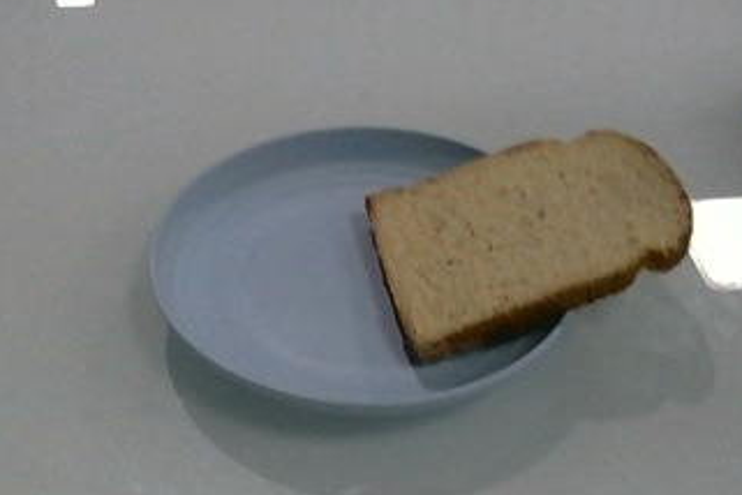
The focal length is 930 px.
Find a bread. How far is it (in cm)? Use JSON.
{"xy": [532, 230], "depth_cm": 40.5}
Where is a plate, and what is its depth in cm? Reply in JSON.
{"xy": [266, 276], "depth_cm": 44.9}
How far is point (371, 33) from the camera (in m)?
0.630
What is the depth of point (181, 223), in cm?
45.0
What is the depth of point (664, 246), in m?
0.375
